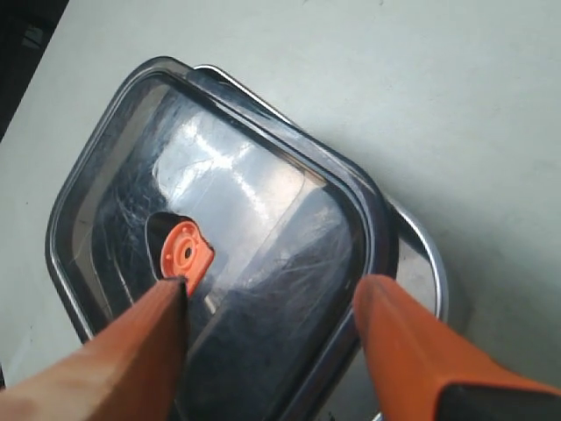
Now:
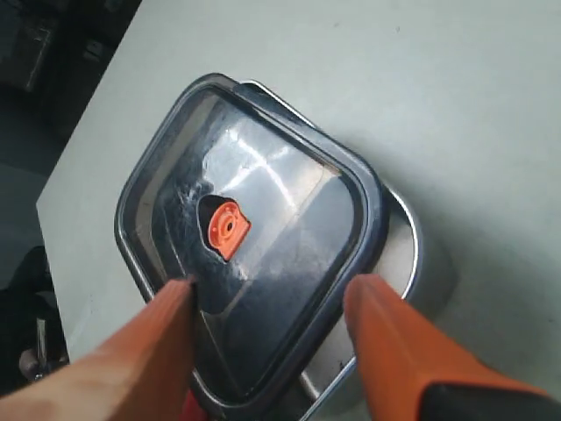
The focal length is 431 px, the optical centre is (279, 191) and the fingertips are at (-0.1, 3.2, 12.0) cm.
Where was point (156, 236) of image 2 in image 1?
[97, 263]
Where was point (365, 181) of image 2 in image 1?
[362, 194]
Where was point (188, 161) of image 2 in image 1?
[134, 169]
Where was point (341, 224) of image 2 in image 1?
[333, 246]
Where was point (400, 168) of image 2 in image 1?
[393, 174]
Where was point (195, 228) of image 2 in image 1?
[143, 255]
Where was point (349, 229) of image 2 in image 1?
[346, 254]
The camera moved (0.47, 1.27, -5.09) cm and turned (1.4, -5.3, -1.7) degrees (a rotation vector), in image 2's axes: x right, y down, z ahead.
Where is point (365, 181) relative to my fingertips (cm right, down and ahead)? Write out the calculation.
Match in image 1: (362, 194)
Lens distortion: small
Without the rotation = (362, 194) rotated by (-1.4, 5.3, 1.7) degrees = (404, 208)
Disparity in x = 404 - 365 = 39 px
Pixels from centre = 404 - 279 = 125 px
Depth = (focal length * move right - pixels from centre * move ahead) / disparity = (431 * 0.47 - 125 * (-5.09)) / 39 = (202.57 - (-636.25)) / 39 = 838.82 / 39 = 21.5 cm
Right of the camera = (x - centre x) * depth / focal length = (365 - 279) * 21.5 / 431 = 4.3 cm
Down from the camera = (y - centre y) * depth / focal length = (181 - 191) * 21.5 / 431 = -0.5 cm
From the fingertips = (right, down, depth) - fingertips = (4.3, -0.5, 21.5) - (-0.1, 3.2, 12.0) = (4.4, -3.7, 9.5) cm
Is that point where the fingertips would close? no
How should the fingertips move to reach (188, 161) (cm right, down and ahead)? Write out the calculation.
Match in image 1: (134, 169)
Lens distortion: small
Without the rotation = (134, 169) rotated by (-1.4, 5.3, 1.7) degrees = (178, 176)
Disparity in y = 176 - 161 = 15 px
Pixels from centre = 176 - 191 = -15 px
Depth = (focal length * move down - pixels from centre * move ahead) / disparity = (431 * 1.27 - (-15) * (-5.09)) / 15 = (547.37 - 76.35) / 15 = 471.02 / 15 = 31.4 cm
Right of the camera = (x - centre x) * depth / focal length = (188 - 279) * 31.4 / 431 = -6.6 cm
Down from the camera = (y - centre y) * depth / focal length = (161 - 191) * 31.4 / 431 = -2.2 cm
From the fingertips = (right, down, depth) - fingertips = (-6.6, -2.2, 31.4) - (-0.1, 3.2, 12.0) = (-6.5, -5.4, 19.4) cm
Is that point where the fingertips would close? no
